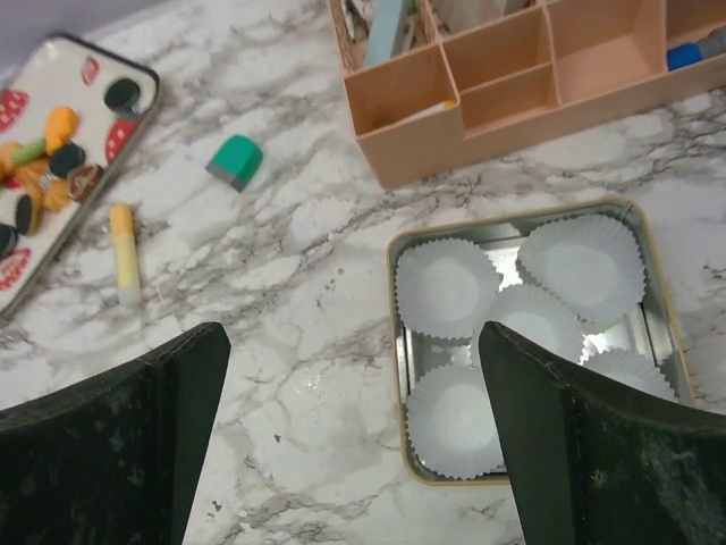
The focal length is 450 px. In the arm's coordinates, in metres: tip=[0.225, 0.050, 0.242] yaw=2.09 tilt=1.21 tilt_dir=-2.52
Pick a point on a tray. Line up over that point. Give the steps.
Tray: pixel (647, 332)
Spot straight below the gripper: (436, 387)
Offset right in the image: about 0.159 m
Offset up in the image: about 0.035 m
Image right, in the arm's axes = (cos(yaw), sin(yaw)) = (cos(2.09), sin(2.09)) = (-0.496, 0.868)
Image up, in the arm's axes = (-sin(yaw), cos(yaw)) = (-0.868, -0.496)
Move = offset right * image right + offset up * image up = 0.159 * (-0.496, 0.868) + 0.035 * (-0.868, -0.496) = (-0.109, 0.121) m
New position = tip + move = (0.225, 0.050) + (-0.109, 0.121) = (0.116, 0.171) m
Distance to move = sqrt((-0.109)^2 + 0.121^2) = 0.163 m
Already lined up (within 0.02 m)? 0.163 >= 0.02, so no
